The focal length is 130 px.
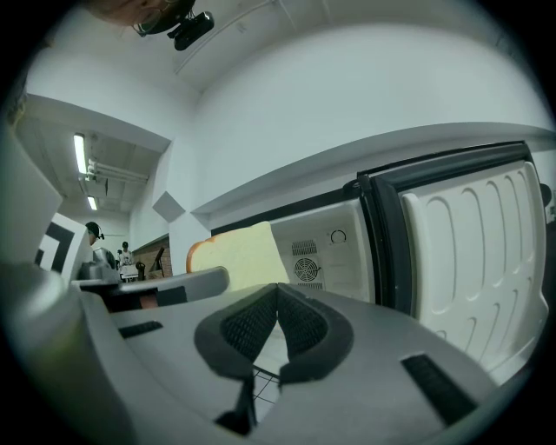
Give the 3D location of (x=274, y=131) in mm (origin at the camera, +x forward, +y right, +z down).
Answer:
(548, -21, -422)

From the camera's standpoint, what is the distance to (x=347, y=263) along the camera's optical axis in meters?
0.353

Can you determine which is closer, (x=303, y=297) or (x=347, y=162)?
(x=303, y=297)

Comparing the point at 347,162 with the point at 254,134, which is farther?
the point at 254,134

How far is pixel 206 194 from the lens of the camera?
74.3 cm

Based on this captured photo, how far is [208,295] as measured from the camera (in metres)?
0.097

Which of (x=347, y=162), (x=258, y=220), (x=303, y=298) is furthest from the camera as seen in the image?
(x=347, y=162)

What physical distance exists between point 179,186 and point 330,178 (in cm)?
95.5

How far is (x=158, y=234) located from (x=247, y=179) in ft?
4.926

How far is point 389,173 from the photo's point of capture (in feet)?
0.386

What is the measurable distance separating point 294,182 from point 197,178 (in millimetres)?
677

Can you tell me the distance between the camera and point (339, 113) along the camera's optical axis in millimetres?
417

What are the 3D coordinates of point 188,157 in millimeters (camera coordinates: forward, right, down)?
(855, -712, -501)

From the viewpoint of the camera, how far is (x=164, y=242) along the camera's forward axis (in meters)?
1.313

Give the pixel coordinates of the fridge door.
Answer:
(473, 252)

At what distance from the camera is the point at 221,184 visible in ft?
2.239

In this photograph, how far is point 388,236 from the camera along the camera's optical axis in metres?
0.115

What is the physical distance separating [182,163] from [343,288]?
1.210m
